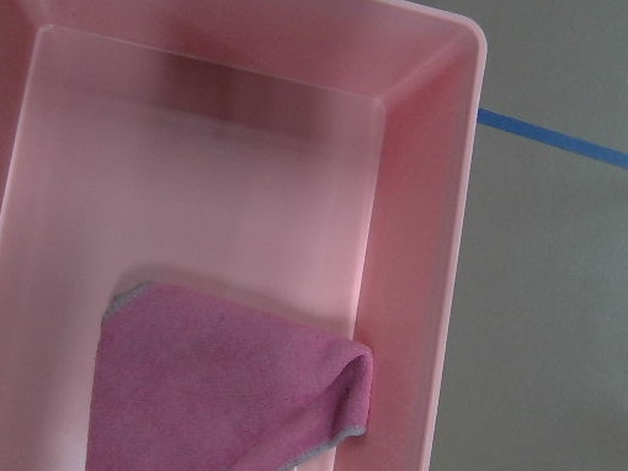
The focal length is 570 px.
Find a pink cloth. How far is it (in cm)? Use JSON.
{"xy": [212, 386], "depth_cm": 33.0}
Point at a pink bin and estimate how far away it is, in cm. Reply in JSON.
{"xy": [246, 133], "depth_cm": 35.9}
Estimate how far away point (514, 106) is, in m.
0.396
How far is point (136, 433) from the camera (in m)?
0.323
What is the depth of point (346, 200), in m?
0.369
